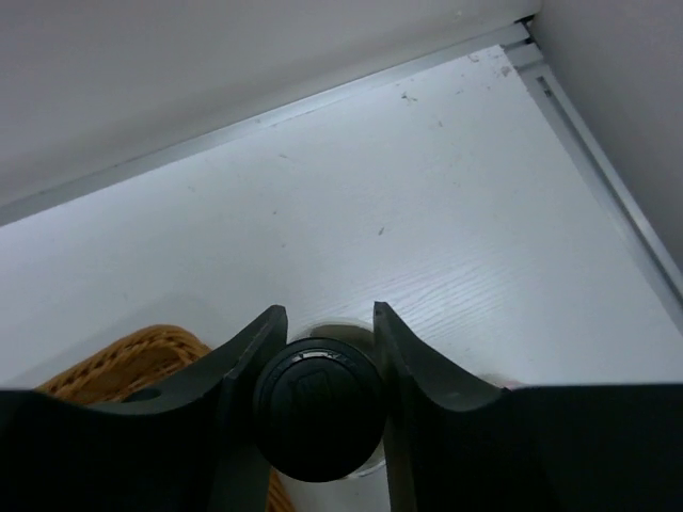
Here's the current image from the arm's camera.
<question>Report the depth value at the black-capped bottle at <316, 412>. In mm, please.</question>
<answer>89</answer>
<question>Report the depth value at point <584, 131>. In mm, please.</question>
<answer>394</answer>
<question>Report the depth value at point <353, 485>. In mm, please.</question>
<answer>311</answer>
